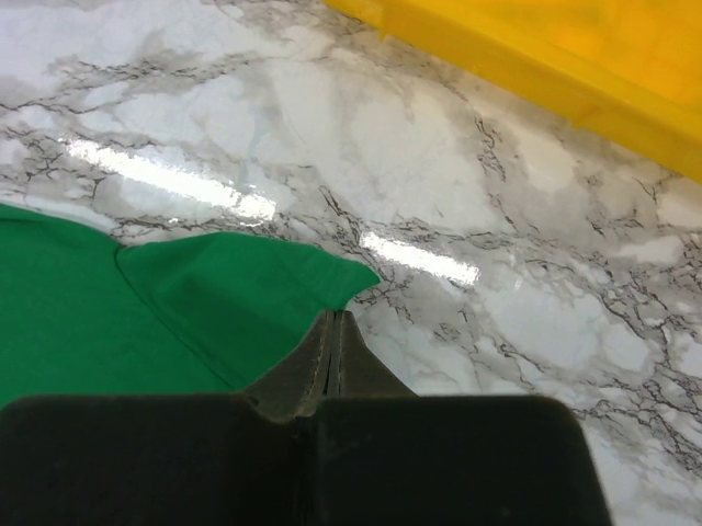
Taking depth into account, the point at (x=343, y=60) and the point at (x=572, y=358) are 9.1 inches apart.
The estimated depth of the point at (x=428, y=215) from the camera is 10.3 inches.
The camera is separated from the point at (x=72, y=460) by 1.2 inches.
